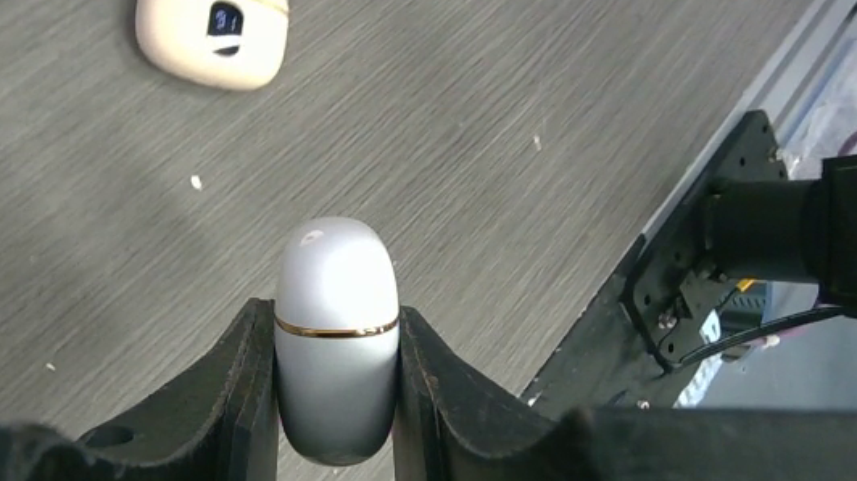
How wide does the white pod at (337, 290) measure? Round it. Something like 2 centimeters.
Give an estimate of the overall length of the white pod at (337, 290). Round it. close to 5 centimeters
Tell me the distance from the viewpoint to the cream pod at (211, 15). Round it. Depth: 21 centimeters.
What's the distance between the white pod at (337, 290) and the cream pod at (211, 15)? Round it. Somewhere around 14 centimeters.
